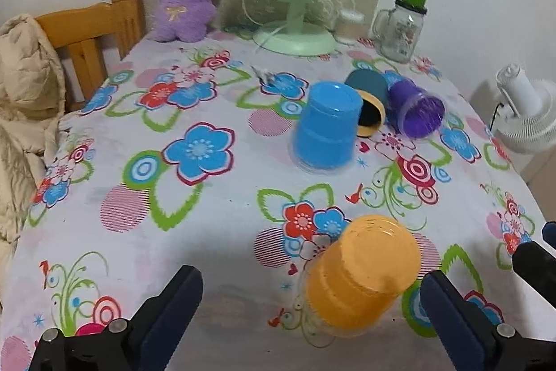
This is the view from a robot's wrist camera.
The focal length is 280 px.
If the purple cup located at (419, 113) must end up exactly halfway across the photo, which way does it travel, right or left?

left

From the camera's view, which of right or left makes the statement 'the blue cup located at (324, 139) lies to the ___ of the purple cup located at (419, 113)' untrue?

right

